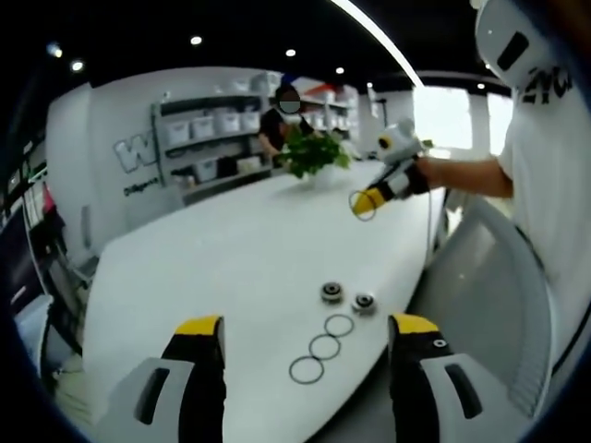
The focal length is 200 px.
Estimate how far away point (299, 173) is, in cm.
97.8
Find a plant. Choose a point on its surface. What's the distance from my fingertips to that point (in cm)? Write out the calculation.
Where the fingertips would meet: pixel (308, 319), depth ~ 11.6 cm
Plant: pixel (312, 151), depth ~ 87.9 cm
Ahead = object depth - fingertip depth = 87.9 - 11.6 = 76.3 cm
Right of the fingertips ~ 4.3 cm
Down from the fingertips ~ -41.5 cm
Straight-line distance = sqrt(ahead**2 + right**2 + down**2) = sqrt(76.3**2 + 4.3**2 + (-41.5)**2) = 87.0 cm
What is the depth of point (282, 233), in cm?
59.0
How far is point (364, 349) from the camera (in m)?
0.23
